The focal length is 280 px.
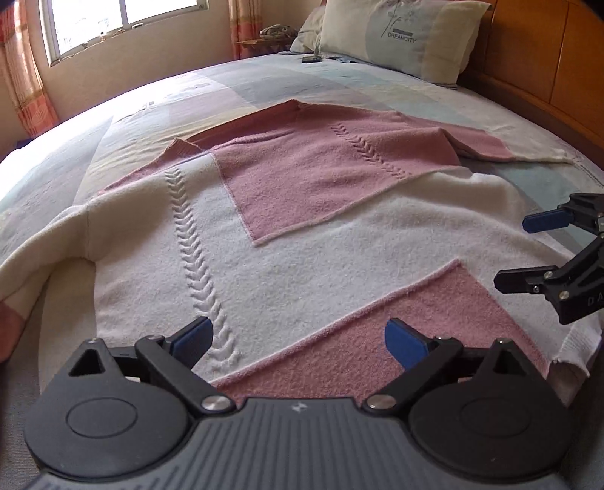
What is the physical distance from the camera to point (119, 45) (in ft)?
4.58

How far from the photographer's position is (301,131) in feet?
1.25

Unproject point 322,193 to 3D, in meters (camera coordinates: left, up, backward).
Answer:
(-0.024, 0.061, -0.277)

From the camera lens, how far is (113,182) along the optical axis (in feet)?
1.10

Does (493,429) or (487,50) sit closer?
(493,429)

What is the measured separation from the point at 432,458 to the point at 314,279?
16.9cm

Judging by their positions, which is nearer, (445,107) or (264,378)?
(264,378)

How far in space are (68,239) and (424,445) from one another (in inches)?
12.15

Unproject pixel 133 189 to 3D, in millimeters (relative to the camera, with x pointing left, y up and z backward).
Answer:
(177, 69, -259)

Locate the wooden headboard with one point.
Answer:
[547,49]

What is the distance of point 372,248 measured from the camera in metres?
0.22

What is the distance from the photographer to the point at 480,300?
182 millimetres

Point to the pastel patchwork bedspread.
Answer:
(245,87)

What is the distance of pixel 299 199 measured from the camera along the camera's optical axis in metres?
0.27

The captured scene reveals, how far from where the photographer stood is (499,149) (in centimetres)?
35.1

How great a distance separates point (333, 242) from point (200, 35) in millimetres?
2407

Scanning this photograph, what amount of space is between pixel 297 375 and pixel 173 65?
2.46 m

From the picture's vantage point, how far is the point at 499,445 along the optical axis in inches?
1.39

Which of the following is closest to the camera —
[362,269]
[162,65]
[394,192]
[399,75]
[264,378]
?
[264,378]
